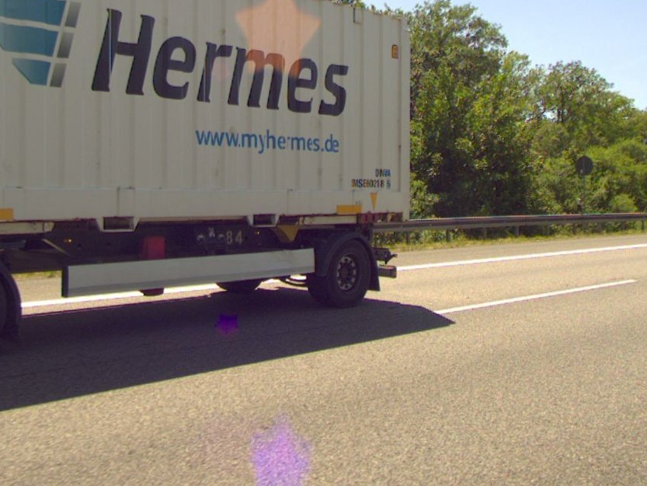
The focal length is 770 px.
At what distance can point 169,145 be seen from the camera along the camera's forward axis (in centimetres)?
788

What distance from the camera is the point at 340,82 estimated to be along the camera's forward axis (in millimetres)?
9808

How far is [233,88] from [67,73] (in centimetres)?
202

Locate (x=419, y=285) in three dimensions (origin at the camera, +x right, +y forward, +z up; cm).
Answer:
(145, 1243, -62)

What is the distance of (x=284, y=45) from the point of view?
29.6ft

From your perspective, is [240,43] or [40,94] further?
[240,43]

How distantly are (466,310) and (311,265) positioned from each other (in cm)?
196

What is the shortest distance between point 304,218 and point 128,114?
2.82 metres

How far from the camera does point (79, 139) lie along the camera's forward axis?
23.3ft

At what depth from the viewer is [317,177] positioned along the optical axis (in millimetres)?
9580

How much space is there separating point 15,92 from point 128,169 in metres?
1.38

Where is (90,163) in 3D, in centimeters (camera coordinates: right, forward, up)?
(-225, 720, 73)

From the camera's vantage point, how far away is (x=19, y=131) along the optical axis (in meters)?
6.65

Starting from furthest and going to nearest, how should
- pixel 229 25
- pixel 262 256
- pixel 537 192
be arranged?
pixel 537 192 → pixel 262 256 → pixel 229 25

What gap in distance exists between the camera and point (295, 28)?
9187mm

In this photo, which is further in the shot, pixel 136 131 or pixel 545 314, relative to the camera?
pixel 545 314

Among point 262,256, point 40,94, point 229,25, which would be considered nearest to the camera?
point 40,94

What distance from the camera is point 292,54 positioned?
914cm

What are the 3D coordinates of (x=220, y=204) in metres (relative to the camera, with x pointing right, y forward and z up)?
(-1.14, 8.42, 0.41)

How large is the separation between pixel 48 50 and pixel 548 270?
35.6ft

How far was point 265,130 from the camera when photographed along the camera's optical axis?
8.89 metres

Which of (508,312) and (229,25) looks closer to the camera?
(229,25)

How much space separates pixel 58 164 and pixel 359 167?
14.2ft
